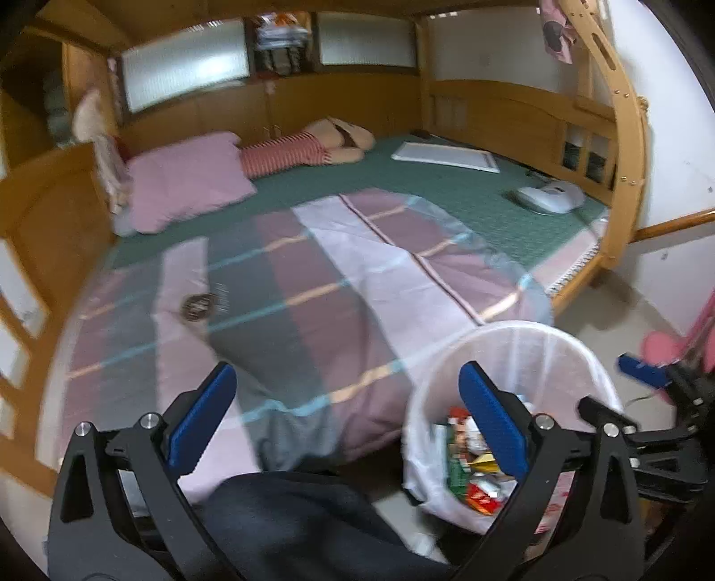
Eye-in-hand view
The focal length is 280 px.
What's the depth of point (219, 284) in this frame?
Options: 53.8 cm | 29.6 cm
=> 53.8 cm
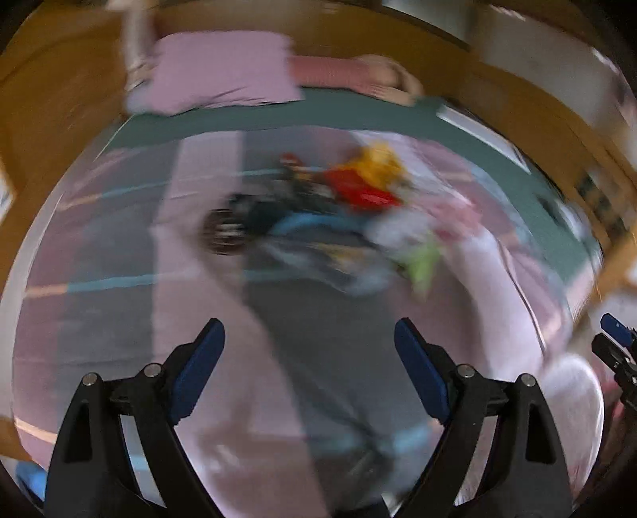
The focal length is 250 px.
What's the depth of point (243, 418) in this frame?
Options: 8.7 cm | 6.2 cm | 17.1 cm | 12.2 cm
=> 17.1 cm
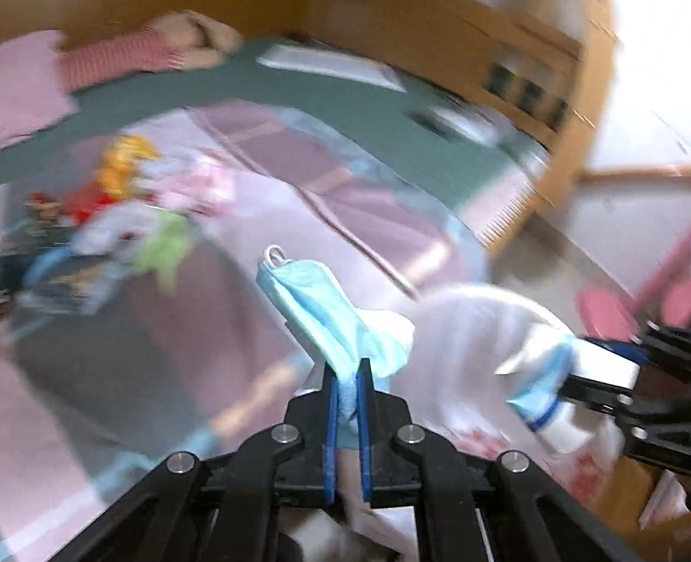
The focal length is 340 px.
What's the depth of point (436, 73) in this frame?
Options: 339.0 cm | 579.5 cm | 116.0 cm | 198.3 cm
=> 116.0 cm
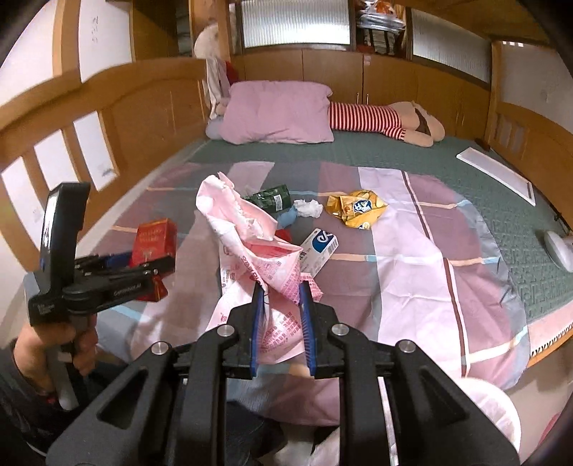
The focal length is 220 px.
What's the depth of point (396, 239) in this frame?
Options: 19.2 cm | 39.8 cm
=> 39.8 cm
